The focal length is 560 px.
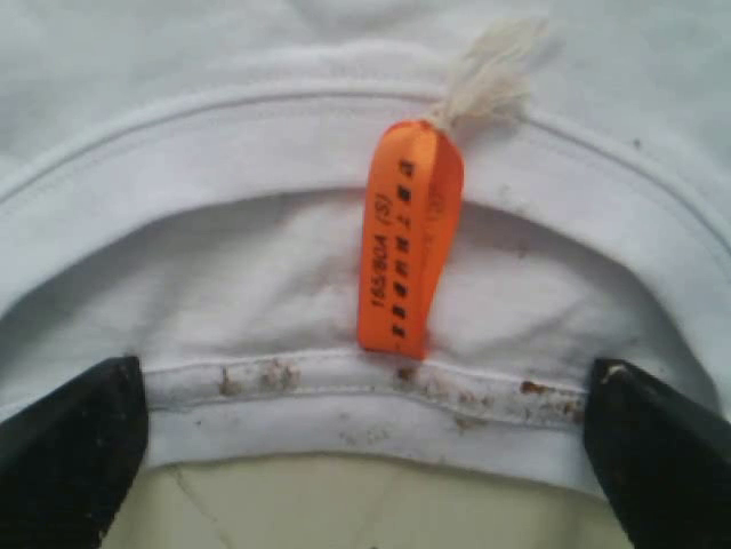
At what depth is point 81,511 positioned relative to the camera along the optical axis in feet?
0.314

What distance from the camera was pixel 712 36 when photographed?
10.5cm

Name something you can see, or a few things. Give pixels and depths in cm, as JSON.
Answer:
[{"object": "orange neck tag", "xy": [410, 241], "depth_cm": 10.5}, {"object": "ribbed collar", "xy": [342, 400], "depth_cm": 12.6}]

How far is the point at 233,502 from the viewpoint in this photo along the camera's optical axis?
0.135 metres

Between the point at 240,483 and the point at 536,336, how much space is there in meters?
0.077

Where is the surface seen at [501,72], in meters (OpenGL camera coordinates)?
(0.026, 0.033, -0.107)

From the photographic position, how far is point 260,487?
13.4 centimetres

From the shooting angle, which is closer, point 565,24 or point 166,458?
point 565,24

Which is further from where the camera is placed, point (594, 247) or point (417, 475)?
point (417, 475)

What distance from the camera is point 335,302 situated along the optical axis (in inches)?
4.68

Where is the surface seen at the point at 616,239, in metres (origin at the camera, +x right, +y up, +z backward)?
(0.050, 0.002, -0.112)

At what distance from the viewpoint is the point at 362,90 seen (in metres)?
0.109

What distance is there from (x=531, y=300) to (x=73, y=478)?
9.0cm

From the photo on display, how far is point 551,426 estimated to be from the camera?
127 mm

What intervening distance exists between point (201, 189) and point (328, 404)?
54mm

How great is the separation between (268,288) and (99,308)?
3.7 centimetres

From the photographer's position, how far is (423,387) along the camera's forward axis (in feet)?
0.405

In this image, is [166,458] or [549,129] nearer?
[549,129]
